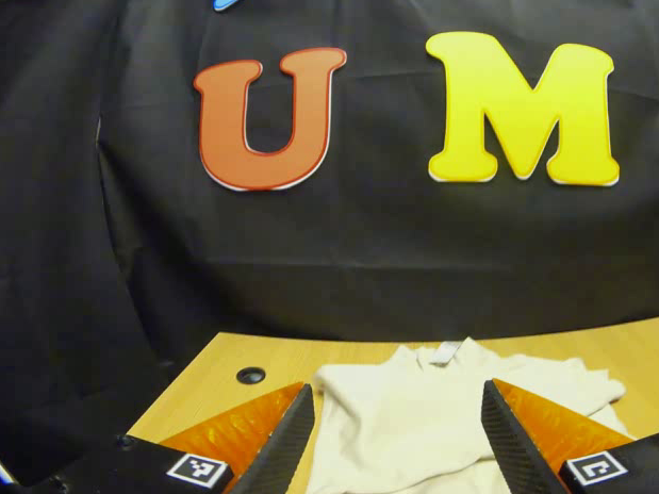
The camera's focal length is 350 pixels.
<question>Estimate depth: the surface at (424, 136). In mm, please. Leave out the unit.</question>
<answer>513</answer>
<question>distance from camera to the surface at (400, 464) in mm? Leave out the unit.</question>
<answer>314</answer>
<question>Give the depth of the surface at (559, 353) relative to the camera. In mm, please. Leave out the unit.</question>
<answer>498</answer>
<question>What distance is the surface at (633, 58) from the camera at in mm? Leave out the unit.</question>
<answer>336</answer>
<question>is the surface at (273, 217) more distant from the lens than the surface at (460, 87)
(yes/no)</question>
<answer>yes</answer>
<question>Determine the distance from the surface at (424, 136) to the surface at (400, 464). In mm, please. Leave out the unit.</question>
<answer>539</answer>
